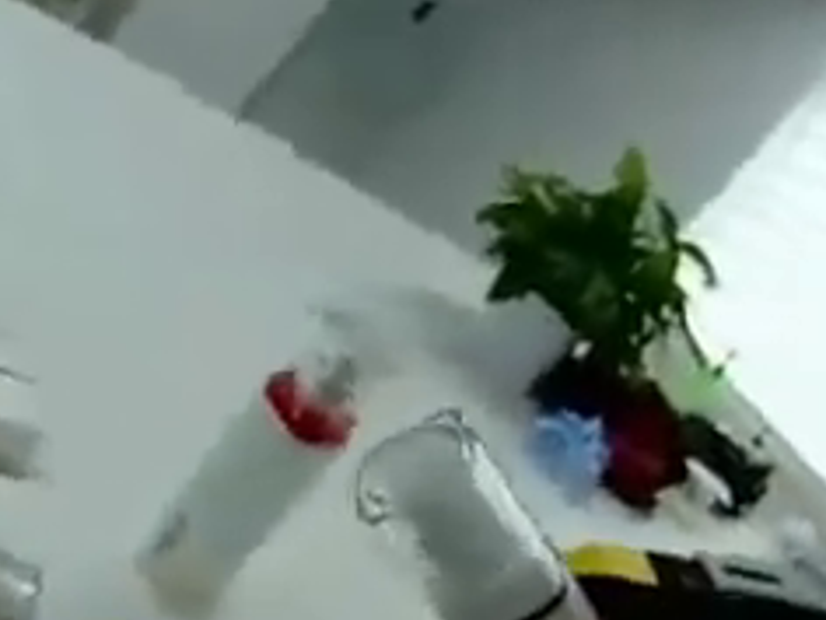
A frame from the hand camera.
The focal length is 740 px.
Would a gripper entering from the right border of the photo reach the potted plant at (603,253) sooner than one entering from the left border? yes
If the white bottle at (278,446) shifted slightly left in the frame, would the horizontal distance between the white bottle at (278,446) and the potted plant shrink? no
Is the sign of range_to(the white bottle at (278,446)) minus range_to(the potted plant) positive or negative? negative
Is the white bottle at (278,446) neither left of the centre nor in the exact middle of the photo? no
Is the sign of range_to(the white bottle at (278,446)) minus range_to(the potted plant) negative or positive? negative
